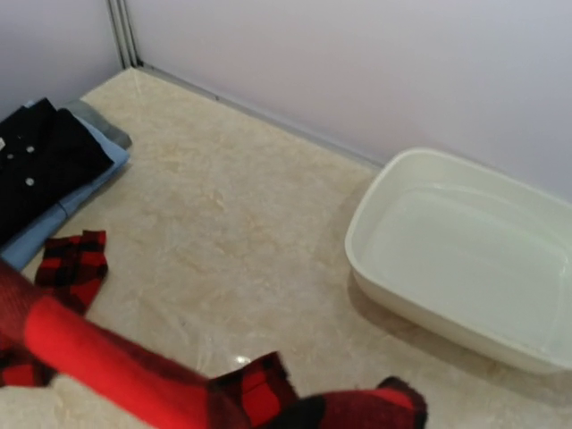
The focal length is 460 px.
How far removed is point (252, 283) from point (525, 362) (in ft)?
1.200

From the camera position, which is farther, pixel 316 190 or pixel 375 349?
pixel 316 190

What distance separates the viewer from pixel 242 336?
1.875 feet

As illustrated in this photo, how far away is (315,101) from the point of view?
0.797m

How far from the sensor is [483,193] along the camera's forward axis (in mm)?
683

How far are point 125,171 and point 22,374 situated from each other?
0.392 meters

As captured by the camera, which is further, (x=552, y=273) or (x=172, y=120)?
(x=172, y=120)

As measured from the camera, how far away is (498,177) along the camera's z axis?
2.145 ft

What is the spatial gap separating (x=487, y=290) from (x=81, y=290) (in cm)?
56.7

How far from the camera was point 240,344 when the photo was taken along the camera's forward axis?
56.4 centimetres

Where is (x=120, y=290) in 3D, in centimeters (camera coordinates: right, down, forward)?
(-22.6, 10.6, 61.4)

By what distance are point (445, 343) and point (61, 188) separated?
0.604 metres

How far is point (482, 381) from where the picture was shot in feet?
1.722

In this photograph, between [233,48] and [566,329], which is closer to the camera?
[566,329]

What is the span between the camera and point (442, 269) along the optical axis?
63.2 cm

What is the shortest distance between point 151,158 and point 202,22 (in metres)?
0.282

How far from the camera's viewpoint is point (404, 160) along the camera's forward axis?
2.229 feet

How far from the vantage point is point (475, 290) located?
0.607m

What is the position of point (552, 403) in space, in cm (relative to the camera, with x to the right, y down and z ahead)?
(34.2, 23.8, 50.0)

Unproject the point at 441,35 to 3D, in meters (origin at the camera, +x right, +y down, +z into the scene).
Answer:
(0.218, -0.246, 0.581)

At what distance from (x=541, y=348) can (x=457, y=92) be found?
37.4 cm
